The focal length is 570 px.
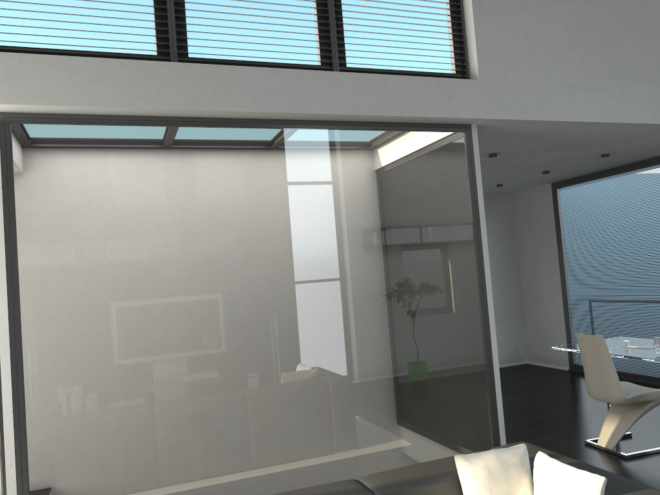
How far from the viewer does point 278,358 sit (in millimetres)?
3800

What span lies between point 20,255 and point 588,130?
453cm

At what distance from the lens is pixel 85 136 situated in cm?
348

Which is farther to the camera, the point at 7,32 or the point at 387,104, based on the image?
the point at 387,104

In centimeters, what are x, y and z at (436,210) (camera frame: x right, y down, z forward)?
(80, -28, 431)

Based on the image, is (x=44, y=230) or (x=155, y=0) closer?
(x=44, y=230)

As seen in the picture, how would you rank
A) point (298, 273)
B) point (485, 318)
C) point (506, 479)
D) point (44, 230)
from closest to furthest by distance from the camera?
1. point (506, 479)
2. point (44, 230)
3. point (298, 273)
4. point (485, 318)

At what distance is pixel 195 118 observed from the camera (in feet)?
12.2

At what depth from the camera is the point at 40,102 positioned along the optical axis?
3.27 meters

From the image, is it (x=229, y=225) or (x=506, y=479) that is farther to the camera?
(x=229, y=225)

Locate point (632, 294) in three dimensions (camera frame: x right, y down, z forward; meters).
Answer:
(3.77, 0.59, 7.12)

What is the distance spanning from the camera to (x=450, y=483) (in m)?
2.58

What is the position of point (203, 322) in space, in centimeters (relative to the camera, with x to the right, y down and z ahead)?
(-81, 48, 365)

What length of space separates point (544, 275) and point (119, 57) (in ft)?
22.6

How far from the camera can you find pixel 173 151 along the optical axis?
366 centimetres

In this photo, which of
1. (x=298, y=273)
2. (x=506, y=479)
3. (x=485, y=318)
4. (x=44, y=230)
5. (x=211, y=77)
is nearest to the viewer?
(x=506, y=479)

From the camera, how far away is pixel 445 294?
428 centimetres

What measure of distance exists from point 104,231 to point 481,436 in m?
3.05

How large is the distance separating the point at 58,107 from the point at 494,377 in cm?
352

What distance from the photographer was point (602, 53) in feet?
15.8

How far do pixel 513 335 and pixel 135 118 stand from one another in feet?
23.3

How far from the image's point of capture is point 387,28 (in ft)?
14.1

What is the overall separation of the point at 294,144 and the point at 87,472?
2.43 m
